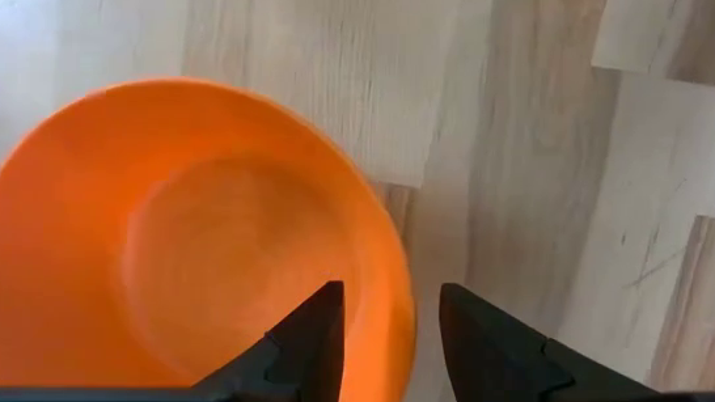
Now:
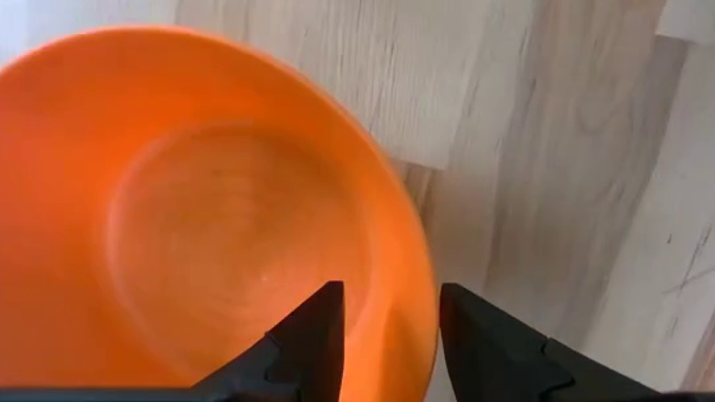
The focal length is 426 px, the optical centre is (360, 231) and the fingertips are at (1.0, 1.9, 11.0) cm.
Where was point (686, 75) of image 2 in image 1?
[622, 98]
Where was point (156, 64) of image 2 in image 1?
[169, 111]
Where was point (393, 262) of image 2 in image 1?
[380, 270]
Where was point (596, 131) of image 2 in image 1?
[551, 148]
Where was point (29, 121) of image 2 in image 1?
[61, 165]
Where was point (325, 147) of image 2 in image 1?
[315, 172]
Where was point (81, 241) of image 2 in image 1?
[103, 261]
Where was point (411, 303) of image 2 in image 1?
[397, 308]
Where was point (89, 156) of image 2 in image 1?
[109, 192]
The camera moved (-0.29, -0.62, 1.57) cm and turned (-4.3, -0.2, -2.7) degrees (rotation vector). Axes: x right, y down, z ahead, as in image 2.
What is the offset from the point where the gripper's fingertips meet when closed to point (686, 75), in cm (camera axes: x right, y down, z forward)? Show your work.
Same point in image 1: (622, 98)
Lens distortion: small
With the camera's turn undone = (622, 98) rotated by (4.3, 0.2, 2.7) degrees = (638, 75)
Parallax in x = 638 - 686 = -48 px
Pixels from centre = 638 - 360 = 278 px
Depth = (focal length × move right - pixels from centre × move ahead) / parallax = (426 × (-0.29) - 278 × 1.57) / (-48) = (-123.54 - 436.46) / (-48) = -560 / (-48) = 11.7 cm
Right of the camera ≈ 9.1 cm
Down from the camera ≈ -4.4 cm
Offset = (right, down, depth) - fingertips = (9.1, -4.4, 11.7) - (1.0, 1.9, 11.0) = (8.1, -6.3, 0.7) cm
Between the fingers? no
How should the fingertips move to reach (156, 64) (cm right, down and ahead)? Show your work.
Same point in image 1: (169, 111)
Lens distortion: small
With the camera's turn undone = (169, 111) rotated by (4.3, 0.2, 2.7) degrees = (173, 67)
Parallax in x = 173 - 156 = 17 px
Pixels from centre = 173 - 360 = -187 px
Depth = (focal length × move right - pixels from centre × move ahead) / parallax = (426 × (-0.29) - (-187) × 1.57) / 17 = (-123.54 - (-293.59)) / 17 = 170.05 / 17 = 10.0 cm
Right of the camera = (x - centre x) × depth / focal length = (156 - 360) × 10.0 / 426 = -4.8 cm
Down from the camera = (y - centre y) × depth / focal length = (64 - 231) × 10.0 / 426 = -3.9 cm
Offset = (right, down, depth) - fingertips = (-4.8, -3.9, 10.0) - (1.0, 1.9, 11.0) = (-5.8, -5.8, -1.0) cm
Between the fingers? no
